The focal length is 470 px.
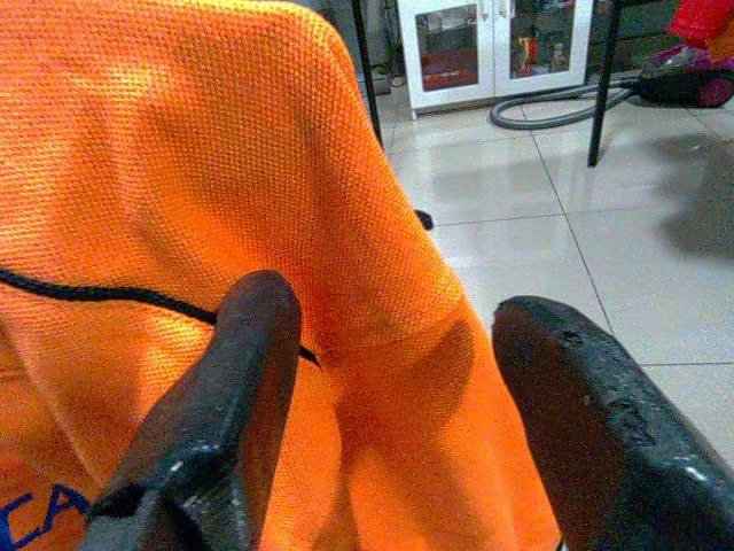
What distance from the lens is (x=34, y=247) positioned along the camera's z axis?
0.089 metres

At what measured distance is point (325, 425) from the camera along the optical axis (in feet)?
0.430

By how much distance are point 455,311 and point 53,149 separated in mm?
94

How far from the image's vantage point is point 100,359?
0.096 meters

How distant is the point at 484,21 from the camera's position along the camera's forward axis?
59.64 inches

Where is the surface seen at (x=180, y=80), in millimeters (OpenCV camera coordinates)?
(-35, -36, 85)

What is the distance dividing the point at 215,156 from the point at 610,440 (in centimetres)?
8.6

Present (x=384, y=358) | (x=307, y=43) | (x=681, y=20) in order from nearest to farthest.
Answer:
(x=307, y=43)
(x=384, y=358)
(x=681, y=20)

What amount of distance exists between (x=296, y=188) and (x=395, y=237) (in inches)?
0.96

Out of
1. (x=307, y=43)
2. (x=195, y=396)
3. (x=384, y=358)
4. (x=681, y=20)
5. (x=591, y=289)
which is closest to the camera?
(x=195, y=396)

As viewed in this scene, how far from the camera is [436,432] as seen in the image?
0.416ft

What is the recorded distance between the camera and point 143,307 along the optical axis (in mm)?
100

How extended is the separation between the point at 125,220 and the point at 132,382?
36 millimetres

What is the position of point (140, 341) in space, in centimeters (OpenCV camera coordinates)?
(-5.0, 1.5, 10.0)

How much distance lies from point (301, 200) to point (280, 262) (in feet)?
0.063

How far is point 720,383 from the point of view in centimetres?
78.7

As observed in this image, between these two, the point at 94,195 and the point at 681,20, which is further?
the point at 681,20

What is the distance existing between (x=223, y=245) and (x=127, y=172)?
0.081 ft

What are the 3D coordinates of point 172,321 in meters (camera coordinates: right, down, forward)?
(-0.044, 0.011, 0.103)

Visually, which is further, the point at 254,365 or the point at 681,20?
the point at 681,20

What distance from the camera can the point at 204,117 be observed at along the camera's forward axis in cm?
9.0

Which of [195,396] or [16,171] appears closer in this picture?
[195,396]

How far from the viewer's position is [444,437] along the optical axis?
0.418 ft
